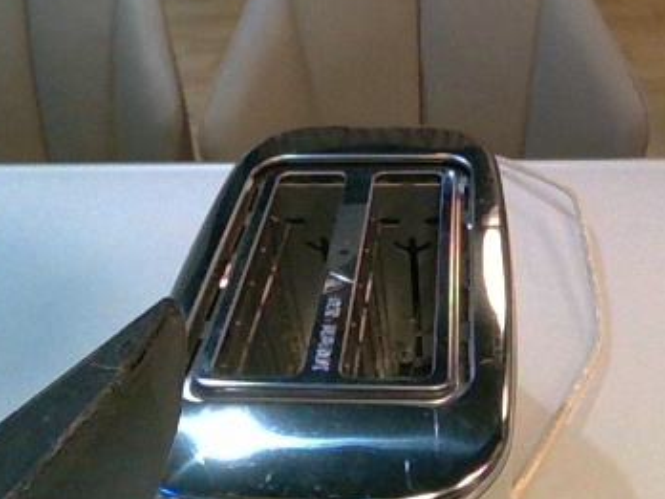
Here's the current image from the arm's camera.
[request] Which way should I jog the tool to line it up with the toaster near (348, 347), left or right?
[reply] Left
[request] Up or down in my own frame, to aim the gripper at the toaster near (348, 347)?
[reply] Down
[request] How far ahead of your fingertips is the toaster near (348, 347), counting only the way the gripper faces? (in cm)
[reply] 16.7 cm
